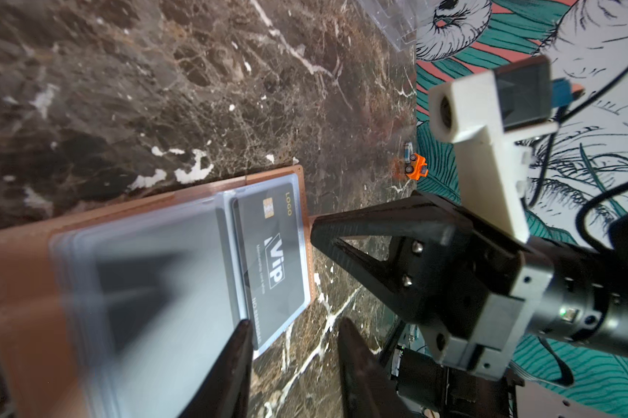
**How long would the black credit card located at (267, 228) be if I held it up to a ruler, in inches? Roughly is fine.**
3

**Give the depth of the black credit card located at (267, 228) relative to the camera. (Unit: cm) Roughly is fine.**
16

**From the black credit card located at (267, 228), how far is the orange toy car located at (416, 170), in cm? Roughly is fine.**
40

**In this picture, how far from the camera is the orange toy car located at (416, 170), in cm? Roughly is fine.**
47

